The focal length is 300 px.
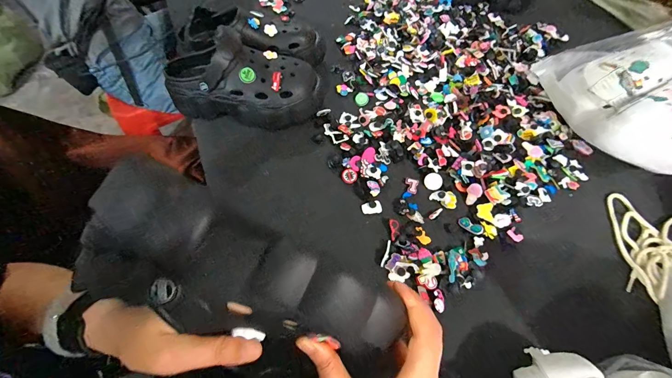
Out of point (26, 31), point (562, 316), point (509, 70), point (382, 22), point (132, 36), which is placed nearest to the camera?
point (562, 316)

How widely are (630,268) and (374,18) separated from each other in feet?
2.157

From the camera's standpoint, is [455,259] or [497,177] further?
[497,177]

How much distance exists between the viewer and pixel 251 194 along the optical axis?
1.616ft

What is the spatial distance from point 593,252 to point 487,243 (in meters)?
0.151

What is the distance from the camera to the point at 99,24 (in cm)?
78.7

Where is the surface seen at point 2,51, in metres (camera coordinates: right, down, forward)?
(-1.730, -0.714, 1.579)

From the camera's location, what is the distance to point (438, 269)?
16.47 inches

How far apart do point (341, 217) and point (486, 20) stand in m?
0.601

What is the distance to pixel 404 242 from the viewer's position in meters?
0.442

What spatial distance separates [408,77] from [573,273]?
436 mm

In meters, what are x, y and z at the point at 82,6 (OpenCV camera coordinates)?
(-0.632, -0.456, 0.760)

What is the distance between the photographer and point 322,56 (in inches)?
24.68

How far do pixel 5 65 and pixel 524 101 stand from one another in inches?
96.75

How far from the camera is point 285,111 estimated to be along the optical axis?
534 mm

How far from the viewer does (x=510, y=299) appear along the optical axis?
412mm

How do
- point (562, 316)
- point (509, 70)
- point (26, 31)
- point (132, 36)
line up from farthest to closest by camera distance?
1. point (26, 31)
2. point (132, 36)
3. point (509, 70)
4. point (562, 316)

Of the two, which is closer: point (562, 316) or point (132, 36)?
point (562, 316)

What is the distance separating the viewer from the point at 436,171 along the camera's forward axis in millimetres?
501

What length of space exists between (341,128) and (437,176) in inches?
7.17

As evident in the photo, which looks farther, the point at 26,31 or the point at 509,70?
the point at 26,31

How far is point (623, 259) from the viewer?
434mm

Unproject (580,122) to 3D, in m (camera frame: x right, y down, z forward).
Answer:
(0.414, -0.113, 0.515)
